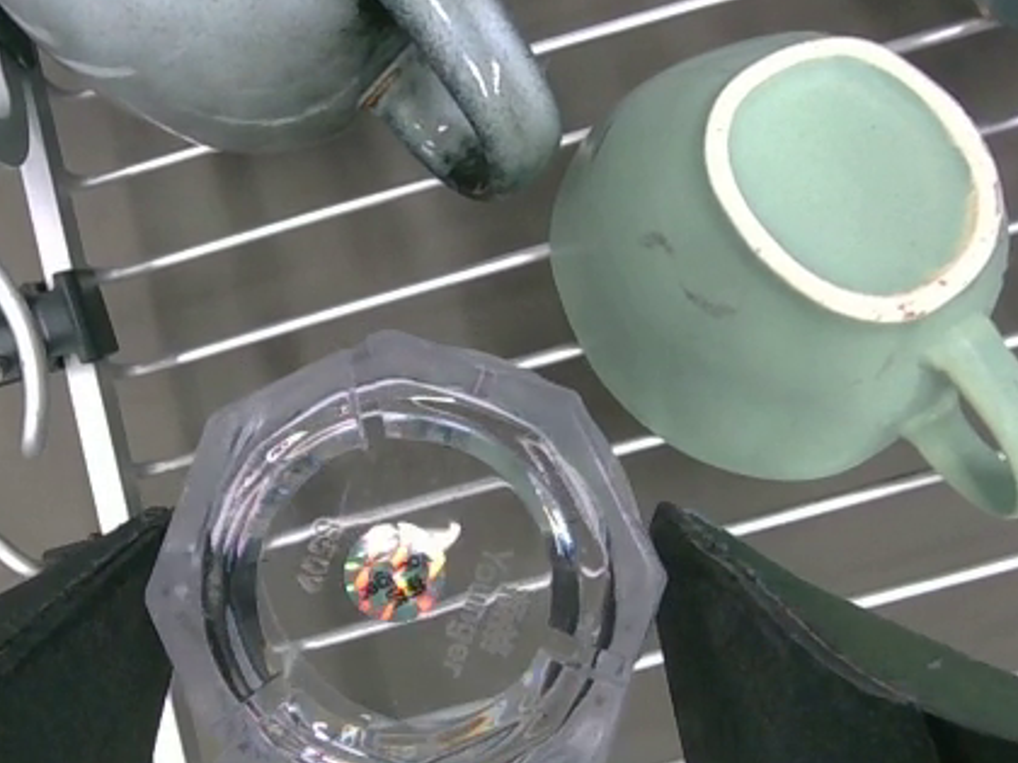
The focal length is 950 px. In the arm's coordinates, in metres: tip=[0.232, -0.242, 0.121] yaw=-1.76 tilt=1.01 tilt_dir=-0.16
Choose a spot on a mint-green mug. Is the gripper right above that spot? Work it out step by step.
Mint-green mug: at (781, 219)
Spot straight below the gripper: (416, 530)
Offset right in the picture ≈ 0.059 m
Offset up in the picture ≈ 0.049 m
Picture right, in the arm's axes = (cos(yaw), sin(yaw)) = (cos(-1.76), sin(-1.76)) = (-0.188, -0.982)
Picture up, in the arm's axes = (-sin(yaw), cos(yaw)) = (0.982, -0.188)
Move = offset right * picture right + offset up * picture up = 0.059 * (-0.188, -0.982) + 0.049 * (0.982, -0.188) = (0.037, -0.067) m
Target = tip + move = (0.232, -0.242) + (0.037, -0.067) = (0.269, -0.309) m
Length of the move = sqrt(0.037^2 + (-0.067)^2) = 0.077 m
Lined up (within 0.02 m)? 0.077 >= 0.02, so no
